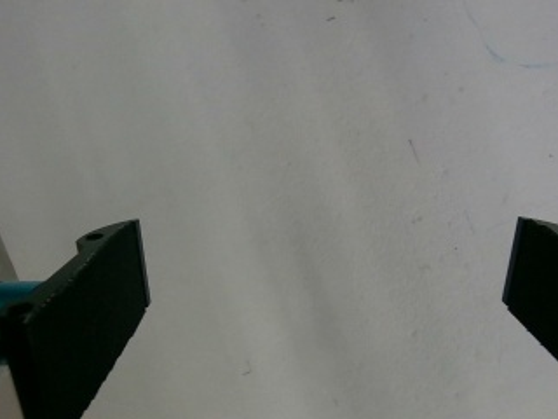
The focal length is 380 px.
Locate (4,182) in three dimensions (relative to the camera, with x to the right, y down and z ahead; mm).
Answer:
(-160, -16, 221)

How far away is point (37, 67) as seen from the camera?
221mm

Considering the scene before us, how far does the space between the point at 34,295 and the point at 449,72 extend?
0.227 metres

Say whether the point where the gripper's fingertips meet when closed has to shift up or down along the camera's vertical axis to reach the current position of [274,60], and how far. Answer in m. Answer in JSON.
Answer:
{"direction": "up", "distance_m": 0.095}

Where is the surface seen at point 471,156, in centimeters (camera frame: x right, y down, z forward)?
(11.1, -3.1, 21.6)

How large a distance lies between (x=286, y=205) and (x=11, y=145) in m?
0.165

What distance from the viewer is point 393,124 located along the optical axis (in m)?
0.217

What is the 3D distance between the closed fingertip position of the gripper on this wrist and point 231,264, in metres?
0.115

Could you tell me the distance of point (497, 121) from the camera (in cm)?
21.6

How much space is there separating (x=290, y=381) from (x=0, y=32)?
0.866ft

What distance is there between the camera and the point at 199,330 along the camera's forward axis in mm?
218

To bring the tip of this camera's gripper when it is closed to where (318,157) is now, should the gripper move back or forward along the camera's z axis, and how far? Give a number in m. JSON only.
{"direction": "forward", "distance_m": 0.105}

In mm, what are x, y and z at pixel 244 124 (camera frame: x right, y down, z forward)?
(-19, -49, 218)

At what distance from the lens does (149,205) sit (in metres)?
0.219

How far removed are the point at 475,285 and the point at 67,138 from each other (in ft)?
0.823

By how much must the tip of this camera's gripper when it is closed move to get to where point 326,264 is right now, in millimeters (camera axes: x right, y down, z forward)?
(17, 23, 105)

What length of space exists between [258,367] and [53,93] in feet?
0.653

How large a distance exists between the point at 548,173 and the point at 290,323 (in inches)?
6.78

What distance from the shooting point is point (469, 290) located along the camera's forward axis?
216mm

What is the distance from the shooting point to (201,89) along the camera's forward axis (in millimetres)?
219

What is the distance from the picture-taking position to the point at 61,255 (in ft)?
0.721

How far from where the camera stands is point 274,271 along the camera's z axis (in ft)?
0.713
